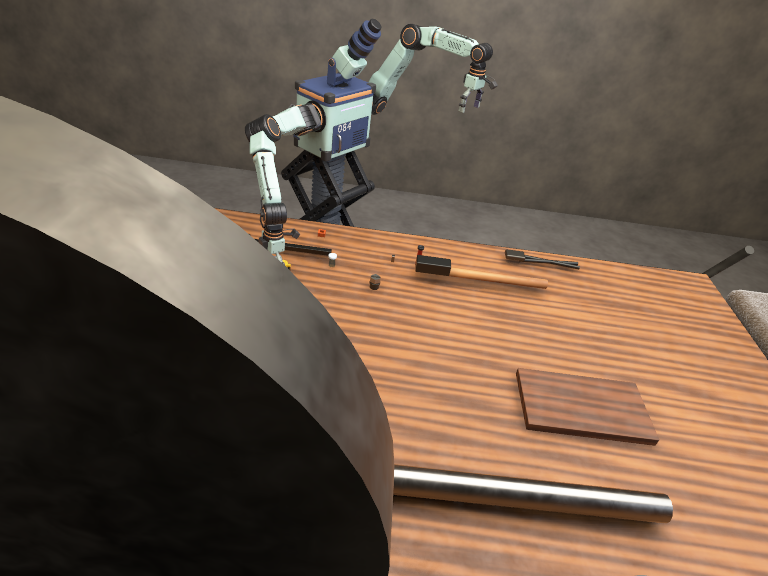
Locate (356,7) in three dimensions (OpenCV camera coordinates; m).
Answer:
(-0.184, -1.875, 3.573)

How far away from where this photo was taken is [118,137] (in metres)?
4.237

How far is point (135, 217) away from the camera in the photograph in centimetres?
41.9

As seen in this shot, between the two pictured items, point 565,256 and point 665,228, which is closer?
point 565,256

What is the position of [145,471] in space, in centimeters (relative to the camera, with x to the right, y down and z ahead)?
(-23.5, 18.1, 52.7)

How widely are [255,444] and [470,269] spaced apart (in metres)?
1.724

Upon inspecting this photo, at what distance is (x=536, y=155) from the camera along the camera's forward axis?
4.128 meters

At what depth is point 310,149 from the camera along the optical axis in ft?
7.552

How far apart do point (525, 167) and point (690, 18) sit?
1398 millimetres

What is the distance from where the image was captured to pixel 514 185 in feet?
14.078

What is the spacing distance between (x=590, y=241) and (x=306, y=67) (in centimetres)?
247.9

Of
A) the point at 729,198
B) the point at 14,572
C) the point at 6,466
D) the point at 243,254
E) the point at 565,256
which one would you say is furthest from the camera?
the point at 729,198

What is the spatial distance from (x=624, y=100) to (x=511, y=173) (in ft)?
3.047

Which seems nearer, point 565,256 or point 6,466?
point 6,466

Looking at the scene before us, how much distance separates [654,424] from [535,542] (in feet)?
1.961

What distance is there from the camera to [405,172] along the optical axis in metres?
4.277

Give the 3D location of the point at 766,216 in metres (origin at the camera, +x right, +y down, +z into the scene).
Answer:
(3.096, -0.579, 4.329)

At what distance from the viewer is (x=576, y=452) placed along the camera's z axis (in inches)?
58.66

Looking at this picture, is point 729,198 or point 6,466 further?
point 729,198

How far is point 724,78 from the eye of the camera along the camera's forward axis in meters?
3.710

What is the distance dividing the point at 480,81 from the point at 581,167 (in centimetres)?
230.9

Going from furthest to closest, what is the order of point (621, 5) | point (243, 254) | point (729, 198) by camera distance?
point (729, 198) → point (621, 5) → point (243, 254)

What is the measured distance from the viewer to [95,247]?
0.377 metres
